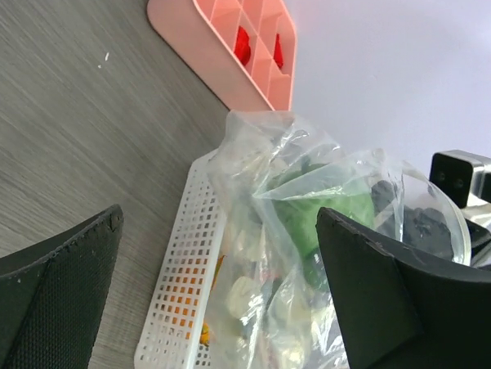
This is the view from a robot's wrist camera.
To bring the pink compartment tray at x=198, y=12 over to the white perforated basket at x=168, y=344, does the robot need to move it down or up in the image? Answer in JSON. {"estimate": "down"}
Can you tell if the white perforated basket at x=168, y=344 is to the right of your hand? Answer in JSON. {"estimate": false}
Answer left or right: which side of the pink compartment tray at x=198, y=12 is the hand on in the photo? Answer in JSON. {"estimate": "right"}
